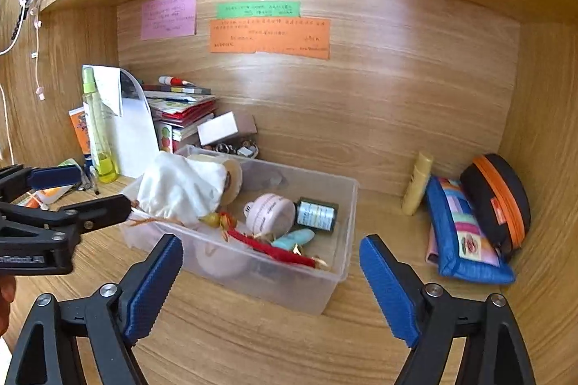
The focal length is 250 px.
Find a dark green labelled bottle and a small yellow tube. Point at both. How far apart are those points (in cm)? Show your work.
Dark green labelled bottle: at (315, 214), depth ≈ 30.4 cm
Small yellow tube: at (419, 182), depth ≈ 32.3 cm
Difference in the image plane ≈ 16.8 cm
Depth difference = 32.3 − 30.4 = 1.9 cm
Straight-line distance = √(difference in the image plane² + depth difference²) = √(16.8² + 1.9²) = 16.9 cm
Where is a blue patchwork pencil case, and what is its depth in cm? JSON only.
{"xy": [463, 235], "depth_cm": 22.4}
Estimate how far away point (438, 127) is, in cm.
32.8
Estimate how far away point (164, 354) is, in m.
0.171
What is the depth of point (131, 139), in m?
0.388
